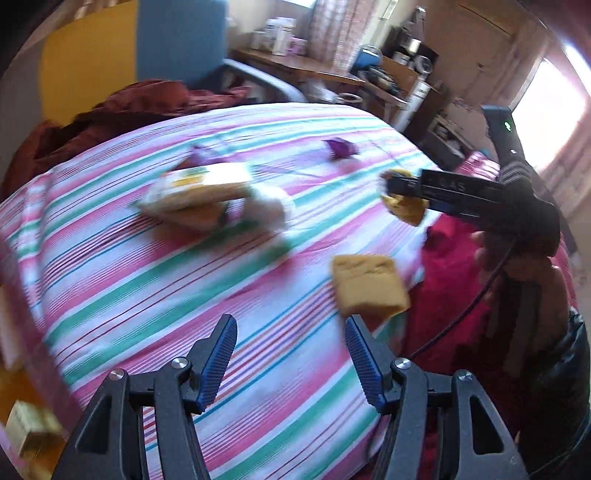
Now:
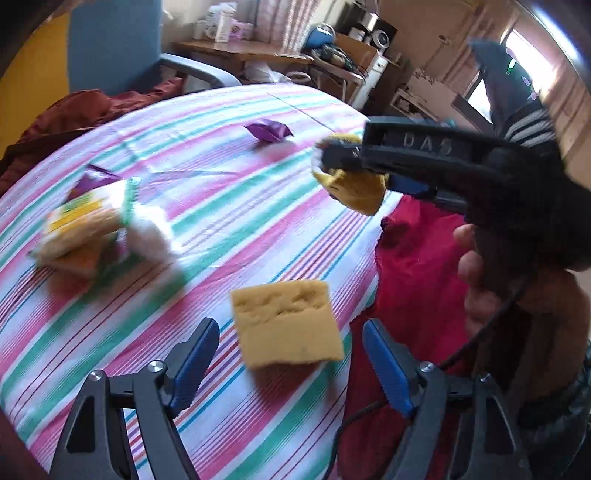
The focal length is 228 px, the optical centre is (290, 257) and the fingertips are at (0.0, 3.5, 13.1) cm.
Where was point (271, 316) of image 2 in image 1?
[362, 273]
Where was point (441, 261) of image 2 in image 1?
[468, 262]
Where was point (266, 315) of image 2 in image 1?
[358, 272]
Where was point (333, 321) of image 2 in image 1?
[399, 284]
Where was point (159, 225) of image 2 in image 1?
[282, 200]
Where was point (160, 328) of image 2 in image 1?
[269, 279]
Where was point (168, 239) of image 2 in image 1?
[287, 211]
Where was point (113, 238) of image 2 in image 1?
[225, 206]
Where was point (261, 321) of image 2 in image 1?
[356, 275]
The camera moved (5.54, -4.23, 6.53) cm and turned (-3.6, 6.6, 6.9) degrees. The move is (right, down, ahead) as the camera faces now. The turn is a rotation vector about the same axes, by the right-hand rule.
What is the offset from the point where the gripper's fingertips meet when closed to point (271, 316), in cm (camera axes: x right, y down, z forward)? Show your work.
In image 1: (362, 273)
Lens distortion: small
With the camera's turn undone = (362, 273) rotated by (3.6, -6.6, -6.9) degrees = (334, 251)
Shift in y = 251 - 316 = -65 px
Pixels from centre = 251 - 257 = -6 px
Depth = (focal length × move down - pixels from centre × move ahead) / shift = (228 × (-4.23) - (-6) × 6.53) / (-65) = (-964.44 - (-39.18)) / (-65) = -925.26 / (-65) = 14.2 cm
Right of the camera = (x - centre x) × depth / focal length = (271 - 290) × 14.2 / 228 = -1.2 cm
Down from the camera = (y - centre y) × depth / focal length = (316 - 257) × 14.2 / 228 = 3.7 cm
Offset = (right, down, depth) - fingertips = (-1.2, 3.7, 14.2) - (0.0, 3.5, 13.1) = (-1.2, 0.2, 1.1) cm
Would closing now pinch that exact spot? maybe
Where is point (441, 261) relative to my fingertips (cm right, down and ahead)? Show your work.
In image 1: (468, 262)
Lens distortion: too large to triangulate
Depth ≈ 21.5 cm
Right of the camera ≈ 17.1 cm
Down from the camera ≈ 0.4 cm
Offset = (right, down, depth) - fingertips = (17.1, 0.4, 21.5) - (0.0, 3.5, 13.1) = (17.1, -3.1, 8.4) cm
Would closing now pinch that exact spot? no
